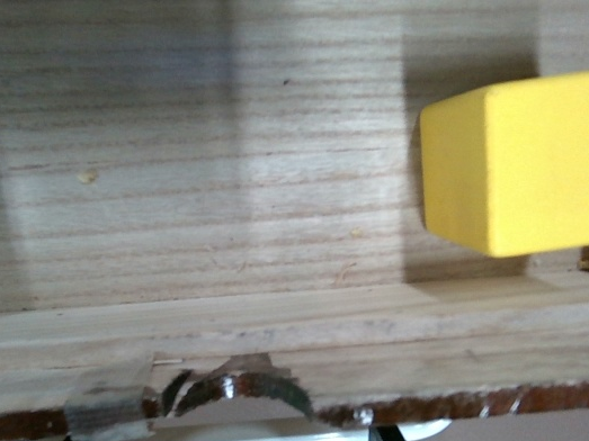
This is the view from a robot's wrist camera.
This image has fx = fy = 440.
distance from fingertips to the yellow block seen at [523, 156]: 5 in
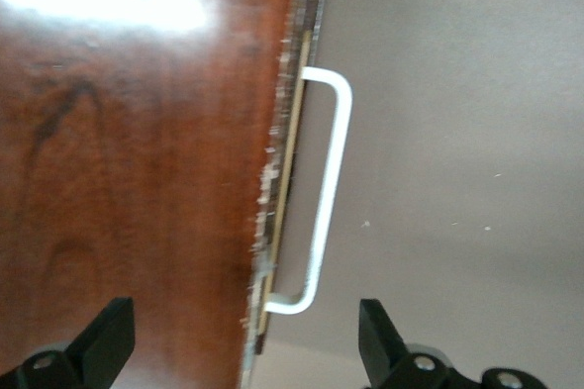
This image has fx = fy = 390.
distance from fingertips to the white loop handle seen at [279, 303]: 6 in
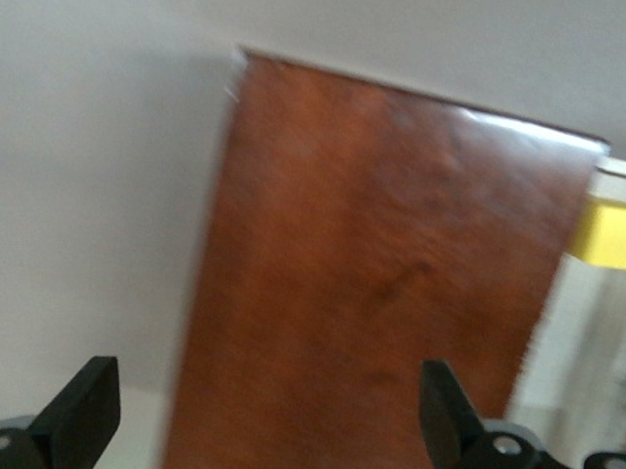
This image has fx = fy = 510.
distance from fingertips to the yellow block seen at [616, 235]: 14 in
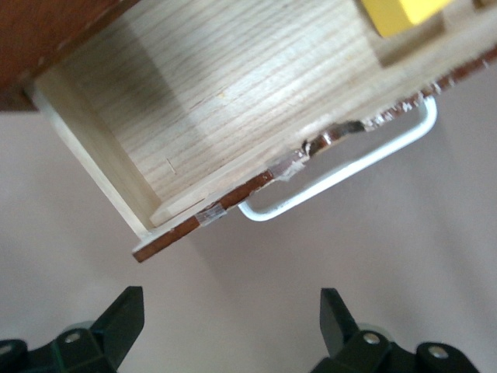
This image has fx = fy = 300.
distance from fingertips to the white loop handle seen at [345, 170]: 5 in
